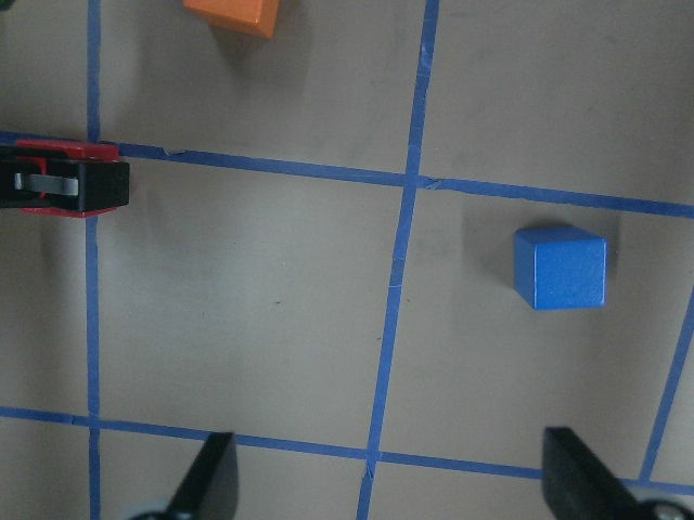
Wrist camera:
From the viewpoint of this photo, pixel (373, 445) is 44 centimetres away.
The actual distance between pixel (82, 328) and pixel (540, 151) is close to 39 centimetres.
Pixel (669, 453) is at a depth of 43 centimetres.
Pixel (540, 151) is at a depth of 38 centimetres.
Relative to the camera, pixel (517, 303) sits at a depth of 40 centimetres.
From where the picture was taken, pixel (487, 401) is about 42 centimetres away.
From the lens, pixel (287, 177) is about 39 centimetres away.
